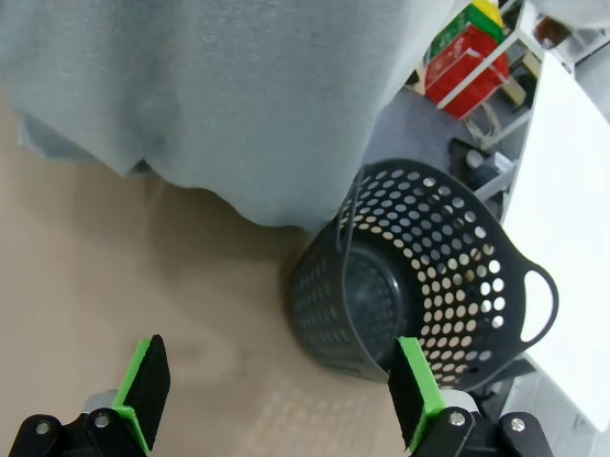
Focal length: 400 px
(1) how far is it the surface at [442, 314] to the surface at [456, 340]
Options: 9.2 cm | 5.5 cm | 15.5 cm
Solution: 5.5 cm
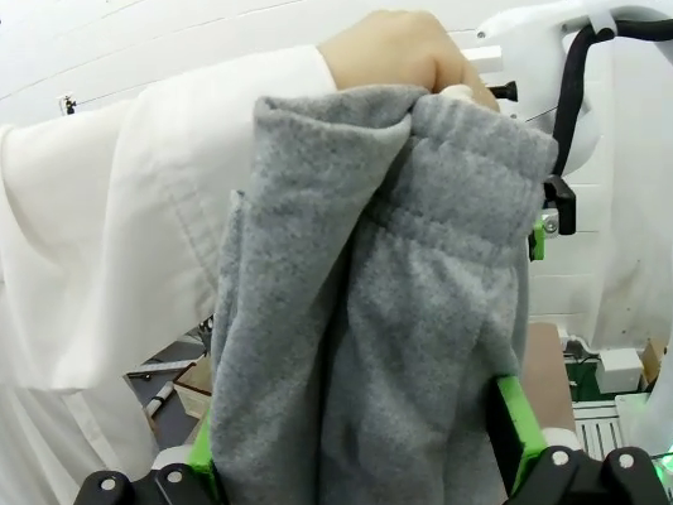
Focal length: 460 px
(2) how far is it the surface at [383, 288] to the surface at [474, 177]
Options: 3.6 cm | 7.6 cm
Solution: 3.6 cm
